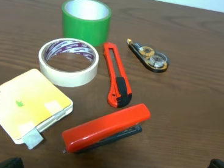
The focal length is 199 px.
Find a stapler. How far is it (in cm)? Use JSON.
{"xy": [105, 128], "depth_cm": 23.3}
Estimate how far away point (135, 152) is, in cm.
24.6
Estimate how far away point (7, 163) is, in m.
0.086
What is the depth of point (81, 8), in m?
0.361
